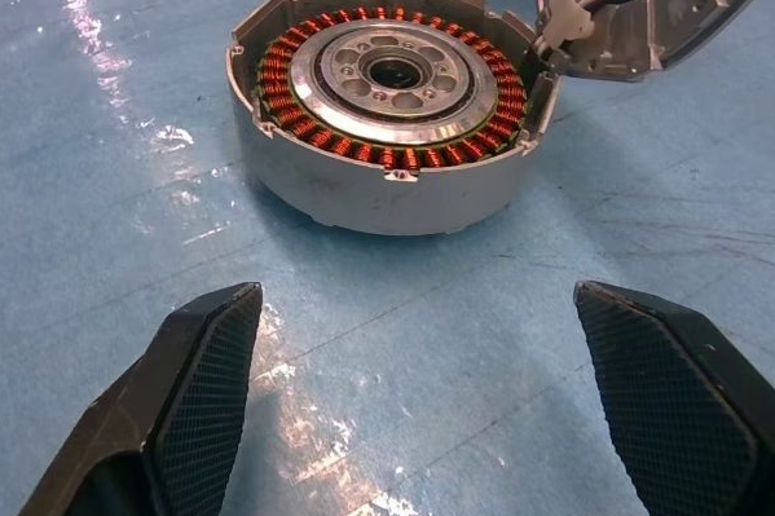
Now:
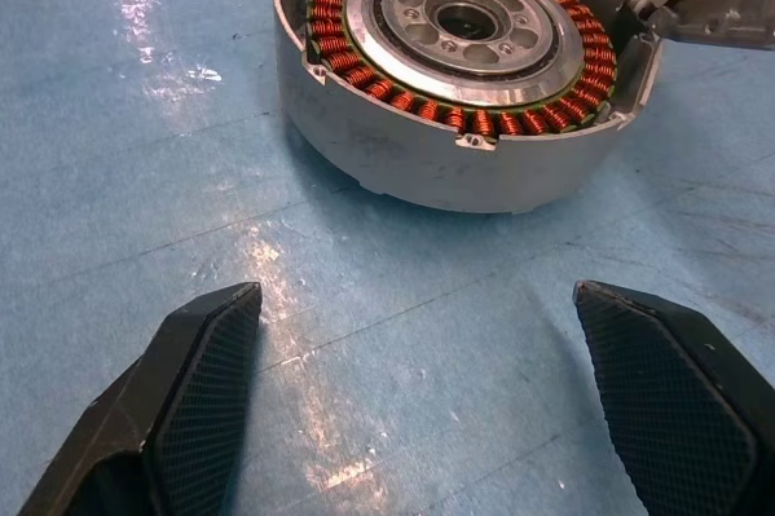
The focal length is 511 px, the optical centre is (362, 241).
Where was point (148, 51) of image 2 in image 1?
[122, 117]
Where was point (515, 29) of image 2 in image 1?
[437, 76]
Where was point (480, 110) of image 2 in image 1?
[409, 148]
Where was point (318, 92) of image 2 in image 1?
[269, 145]
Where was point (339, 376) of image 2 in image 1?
[304, 386]
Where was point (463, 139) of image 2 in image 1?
[391, 174]
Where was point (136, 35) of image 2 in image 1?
[111, 104]
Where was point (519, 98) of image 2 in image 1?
[443, 135]
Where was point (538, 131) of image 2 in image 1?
[458, 161]
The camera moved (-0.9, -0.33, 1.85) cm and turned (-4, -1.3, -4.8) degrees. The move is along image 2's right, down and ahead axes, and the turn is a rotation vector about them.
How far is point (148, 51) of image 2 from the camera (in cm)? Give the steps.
Match in image 1: (122, 117)
Lens distortion: small
Without the rotation = (122, 117) rotated by (4, 1.3, 4.8) degrees = (144, 60)
Shift in y = 60 − 51 = 9 px, too small to triangulate
Depth ≈ 15.7 cm
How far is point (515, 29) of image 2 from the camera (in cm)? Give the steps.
Match in image 1: (437, 76)
Lens distortion: small
Without the rotation = (437, 76) rotated by (4, 1.3, 4.8) degrees = (466, 43)
Shift in x = 466 − 515 = -49 px
Pixels from centre = 466 − 362 = 104 px
Depth = (focal length × move right − pixels from centre × move ahead) ÷ shift = (511 × (-0.9) − 104 × 1.85) ÷ (-49) = (-459.9 − 192.4) ÷ (-49) = -652.3 ÷ (-49) = 13.3 cm
